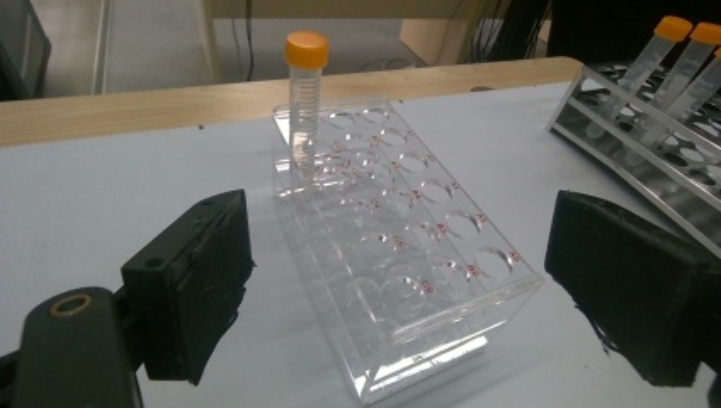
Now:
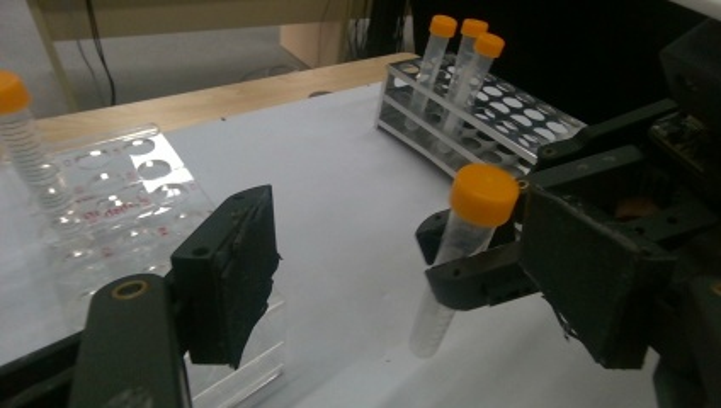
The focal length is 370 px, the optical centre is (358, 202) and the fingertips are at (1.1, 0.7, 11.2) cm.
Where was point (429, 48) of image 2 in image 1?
[646, 51]
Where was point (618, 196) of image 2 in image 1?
out of view
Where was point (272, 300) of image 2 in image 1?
[529, 278]
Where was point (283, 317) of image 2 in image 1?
[527, 297]
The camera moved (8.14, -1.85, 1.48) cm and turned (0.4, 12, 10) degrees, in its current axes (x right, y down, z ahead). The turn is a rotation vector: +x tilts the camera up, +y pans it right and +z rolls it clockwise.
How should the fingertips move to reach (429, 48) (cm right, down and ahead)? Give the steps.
In image 1: (646, 51)
Lens distortion: small
Corrected for the turn = (646, 51) rotated by (-0.4, -12, -10) degrees = (512, 36)
Disparity in x = 512 − 429 = 83 px
Pixels from centre = 512 − 358 = 154 px
Depth = (focal length × move right − pixels from centre × move ahead) / disparity = (370 × 8.14 − 154 × 1.48) / 83 = (3011.8 − 227.92) / 83 = 2783.88 / 83 = 33.5 cm
Right of the camera ≈ 6.5 cm
Down from the camera ≈ -14.1 cm
Offset = (right, down, depth) − fingertips = (6.5, -14.1, 33.5) − (1.1, 0.7, 11.2) = (5.4, -14.8, 22.3) cm
Between the fingers? no
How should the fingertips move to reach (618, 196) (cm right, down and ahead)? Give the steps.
In image 1: out of view, so can't triangulate
Estimated depth ≈ 15.3 cm
Right of the camera ≈ 10.9 cm
Down from the camera ≈ -0.3 cm
Offset = (right, down, depth) − fingertips = (10.9, -0.3, 15.3) − (1.1, 0.7, 11.2) = (9.8, -1.0, 4.1) cm
Between the fingers? no
